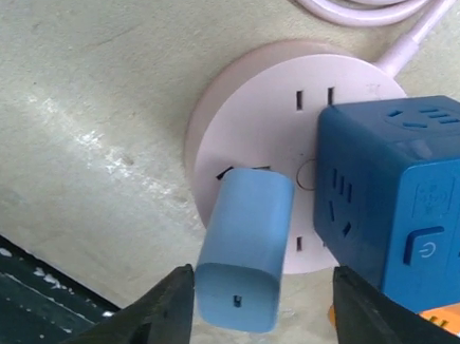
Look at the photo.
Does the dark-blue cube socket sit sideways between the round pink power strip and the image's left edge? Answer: No
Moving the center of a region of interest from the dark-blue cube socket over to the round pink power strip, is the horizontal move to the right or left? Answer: Left
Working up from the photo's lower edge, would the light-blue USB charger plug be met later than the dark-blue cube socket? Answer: No
